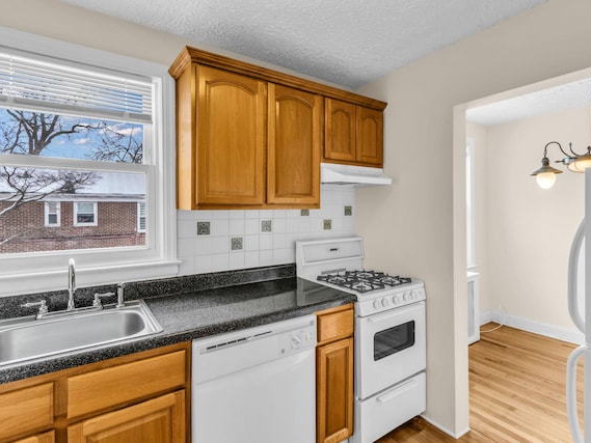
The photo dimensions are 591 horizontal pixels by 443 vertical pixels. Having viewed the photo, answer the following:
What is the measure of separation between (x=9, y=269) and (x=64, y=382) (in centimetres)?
77

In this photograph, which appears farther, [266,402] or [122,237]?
[122,237]

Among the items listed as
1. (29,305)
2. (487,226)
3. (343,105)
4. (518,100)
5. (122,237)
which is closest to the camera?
(29,305)

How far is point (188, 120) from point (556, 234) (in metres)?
3.72

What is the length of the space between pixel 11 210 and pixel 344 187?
2.07 m

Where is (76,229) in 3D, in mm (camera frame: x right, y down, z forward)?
(-1162, 44, 1803)

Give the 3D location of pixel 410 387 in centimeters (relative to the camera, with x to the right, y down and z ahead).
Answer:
(73, 106, 212)

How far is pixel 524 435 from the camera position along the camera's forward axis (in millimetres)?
2015

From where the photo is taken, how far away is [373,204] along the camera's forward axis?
2618 mm

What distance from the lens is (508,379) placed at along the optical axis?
2.68 m

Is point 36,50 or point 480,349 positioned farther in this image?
point 480,349

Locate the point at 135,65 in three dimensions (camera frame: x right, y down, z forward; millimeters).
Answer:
(-865, -844, 1834)

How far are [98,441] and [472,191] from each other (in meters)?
3.90

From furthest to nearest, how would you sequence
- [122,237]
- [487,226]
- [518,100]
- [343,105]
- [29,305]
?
[487,226], [518,100], [343,105], [122,237], [29,305]

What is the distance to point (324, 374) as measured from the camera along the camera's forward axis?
1814 millimetres

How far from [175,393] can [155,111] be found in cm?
150

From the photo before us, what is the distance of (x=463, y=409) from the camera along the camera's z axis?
82.5 inches

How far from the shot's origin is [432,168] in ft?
7.13

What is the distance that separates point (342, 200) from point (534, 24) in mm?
1571

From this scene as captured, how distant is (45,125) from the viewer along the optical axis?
1.72 metres

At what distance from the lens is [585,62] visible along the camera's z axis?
1495mm

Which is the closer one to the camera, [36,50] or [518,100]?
[36,50]

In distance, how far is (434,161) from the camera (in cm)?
216
